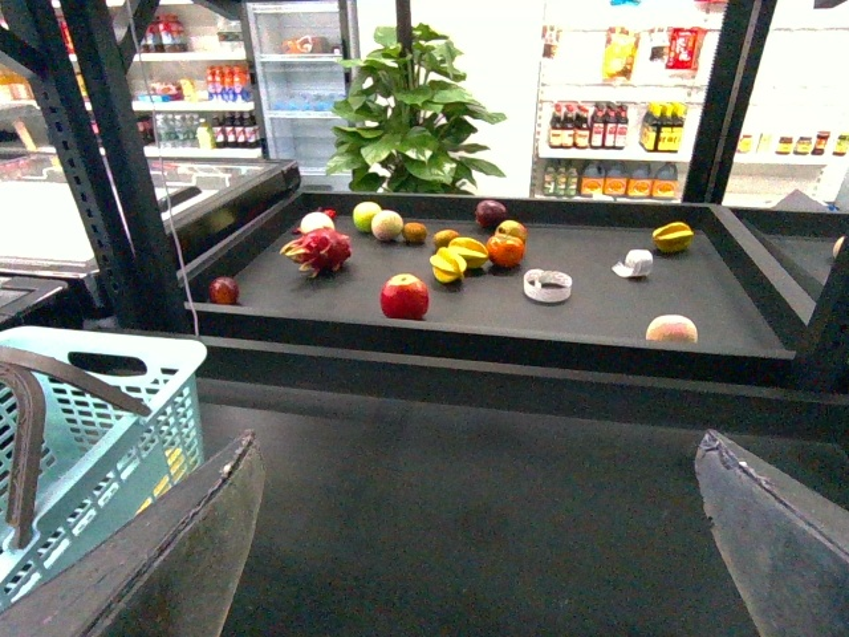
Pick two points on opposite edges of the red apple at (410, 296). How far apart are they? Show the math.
Real span: about 8.7 cm
Endpoints: (381, 296), (427, 296)
Apparent span = 427 - 381 = 46 px
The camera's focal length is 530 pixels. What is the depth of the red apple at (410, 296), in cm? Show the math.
Depth = focal length * real span / apparent span = 530 * 8.7 / 46 = 100.2 cm
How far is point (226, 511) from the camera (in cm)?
8.2
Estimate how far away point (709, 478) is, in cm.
9.6
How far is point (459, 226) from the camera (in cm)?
146.9
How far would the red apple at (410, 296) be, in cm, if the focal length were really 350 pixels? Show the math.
Depth = focal length * real span / apparent span = 350 * 8.7 / 46 = 66.2 cm
